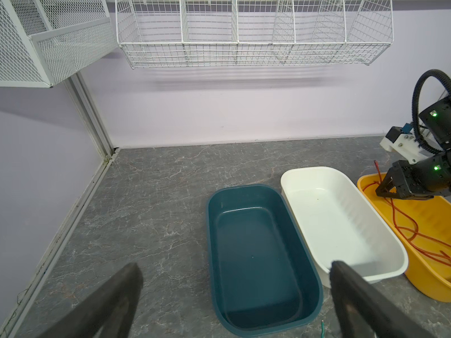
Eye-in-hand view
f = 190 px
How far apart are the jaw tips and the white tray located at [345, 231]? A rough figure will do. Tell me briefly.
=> 0.42 metres.
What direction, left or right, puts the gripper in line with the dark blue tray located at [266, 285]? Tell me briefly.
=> Confirmed: right.
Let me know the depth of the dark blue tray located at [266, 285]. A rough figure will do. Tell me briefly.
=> Approximately 0.34 metres.
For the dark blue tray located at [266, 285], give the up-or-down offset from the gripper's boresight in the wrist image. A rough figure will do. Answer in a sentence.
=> I'd say 0.24 metres down.
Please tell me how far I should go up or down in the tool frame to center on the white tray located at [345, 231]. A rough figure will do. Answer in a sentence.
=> Move the gripper 0.22 metres down.
